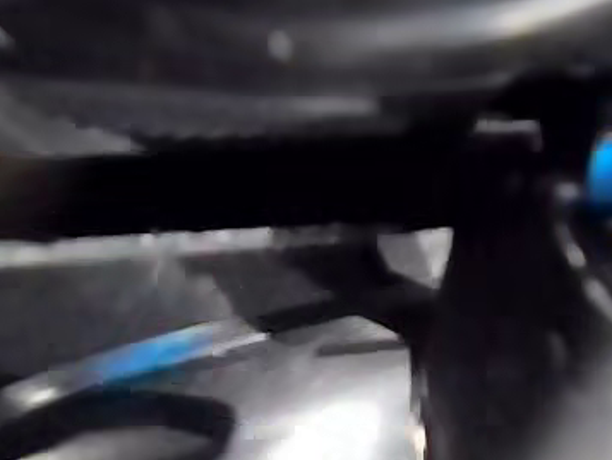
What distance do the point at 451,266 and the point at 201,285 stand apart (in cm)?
4.7

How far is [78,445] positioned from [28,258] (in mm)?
51

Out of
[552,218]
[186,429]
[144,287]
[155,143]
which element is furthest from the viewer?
[186,429]

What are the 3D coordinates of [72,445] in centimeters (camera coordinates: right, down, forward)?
(-4.9, 4.6, 11.0)

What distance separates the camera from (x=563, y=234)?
1.69 inches

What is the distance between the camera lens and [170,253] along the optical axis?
84 millimetres

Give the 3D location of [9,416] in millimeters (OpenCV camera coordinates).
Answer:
(-58, 37, 104)

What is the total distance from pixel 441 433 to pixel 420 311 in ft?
0.097

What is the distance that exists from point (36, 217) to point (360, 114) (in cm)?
5.1

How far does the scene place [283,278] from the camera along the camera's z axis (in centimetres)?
9.3

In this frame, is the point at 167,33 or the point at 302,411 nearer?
the point at 167,33

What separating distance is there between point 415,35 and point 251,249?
48 mm

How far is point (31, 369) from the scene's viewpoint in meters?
0.099

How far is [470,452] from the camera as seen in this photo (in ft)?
0.197

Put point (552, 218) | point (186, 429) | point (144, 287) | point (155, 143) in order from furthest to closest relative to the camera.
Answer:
point (186, 429)
point (144, 287)
point (155, 143)
point (552, 218)

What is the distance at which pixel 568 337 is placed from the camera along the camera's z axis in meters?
0.043

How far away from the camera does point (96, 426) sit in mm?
110

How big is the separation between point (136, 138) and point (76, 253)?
22 millimetres

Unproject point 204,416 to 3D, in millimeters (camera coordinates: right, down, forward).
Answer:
(-23, 43, 117)

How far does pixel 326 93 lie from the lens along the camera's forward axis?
56 mm

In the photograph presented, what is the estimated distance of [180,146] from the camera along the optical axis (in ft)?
0.235

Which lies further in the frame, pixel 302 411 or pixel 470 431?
pixel 302 411

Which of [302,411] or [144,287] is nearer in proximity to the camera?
[144,287]
